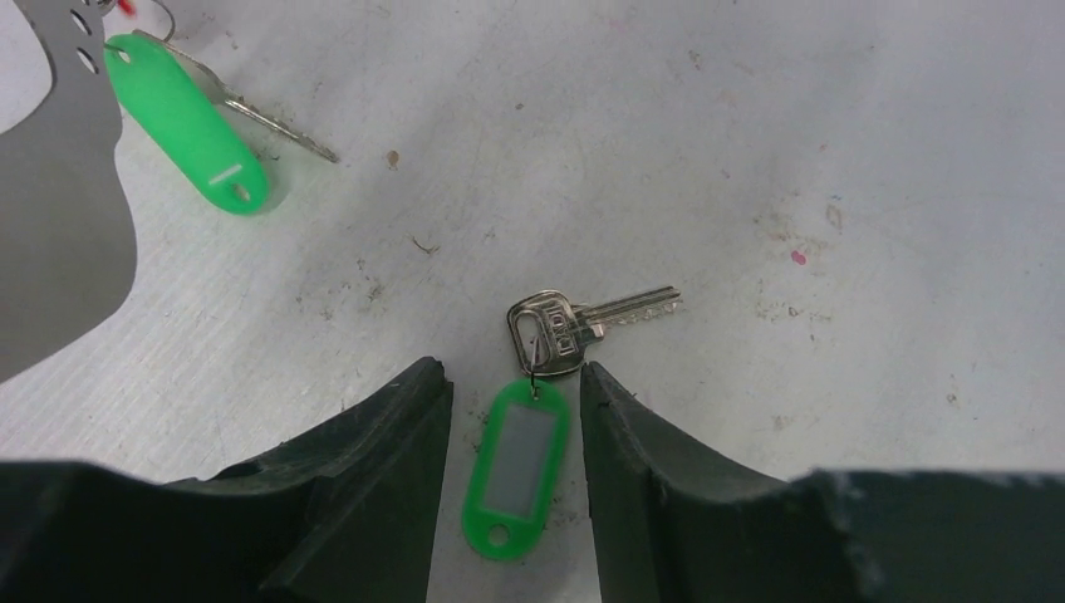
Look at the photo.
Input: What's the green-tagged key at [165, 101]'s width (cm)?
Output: 1.7 centimeters or so.
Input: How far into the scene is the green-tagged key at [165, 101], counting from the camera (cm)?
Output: The depth is 13.7 centimeters.
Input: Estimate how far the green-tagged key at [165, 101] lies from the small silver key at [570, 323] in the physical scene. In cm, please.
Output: Looks like 12.2 centimeters.
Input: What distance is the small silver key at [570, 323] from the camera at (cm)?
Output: 16.0 centimeters, roughly.
